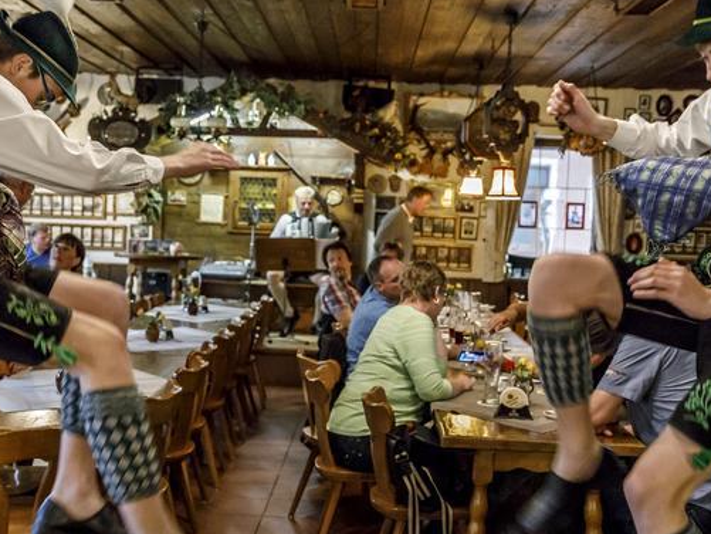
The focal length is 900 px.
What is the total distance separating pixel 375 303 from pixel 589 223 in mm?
7354

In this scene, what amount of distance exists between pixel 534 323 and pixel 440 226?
32.8 ft

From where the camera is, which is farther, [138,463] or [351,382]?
[351,382]

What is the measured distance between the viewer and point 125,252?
12.3 metres

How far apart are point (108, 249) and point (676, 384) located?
1004 cm

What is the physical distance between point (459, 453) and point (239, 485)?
7.92 feet

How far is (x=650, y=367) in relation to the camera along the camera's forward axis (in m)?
3.73

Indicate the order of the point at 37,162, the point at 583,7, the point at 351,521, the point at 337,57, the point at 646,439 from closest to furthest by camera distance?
1. the point at 37,162
2. the point at 646,439
3. the point at 351,521
4. the point at 583,7
5. the point at 337,57

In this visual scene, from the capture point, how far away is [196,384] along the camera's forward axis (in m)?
4.83

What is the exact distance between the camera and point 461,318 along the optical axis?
7083 mm

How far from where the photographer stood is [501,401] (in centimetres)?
408

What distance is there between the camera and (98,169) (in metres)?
1.73

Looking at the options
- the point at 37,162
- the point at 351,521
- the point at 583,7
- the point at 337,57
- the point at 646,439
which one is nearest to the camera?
the point at 37,162

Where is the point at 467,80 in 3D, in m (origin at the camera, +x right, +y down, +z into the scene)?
(1.36, -2.27, 11.08)

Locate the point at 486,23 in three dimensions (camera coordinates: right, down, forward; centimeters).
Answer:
(109, -204, 764)

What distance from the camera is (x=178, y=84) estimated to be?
35.9 feet

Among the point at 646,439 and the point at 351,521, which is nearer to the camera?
the point at 646,439

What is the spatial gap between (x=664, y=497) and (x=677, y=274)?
462mm

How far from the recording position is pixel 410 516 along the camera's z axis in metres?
4.14

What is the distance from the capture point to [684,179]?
1853 millimetres

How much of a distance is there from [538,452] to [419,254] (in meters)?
8.03

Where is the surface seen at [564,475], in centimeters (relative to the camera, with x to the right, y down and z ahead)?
(46, 46, 203)

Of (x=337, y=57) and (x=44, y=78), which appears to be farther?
(x=337, y=57)
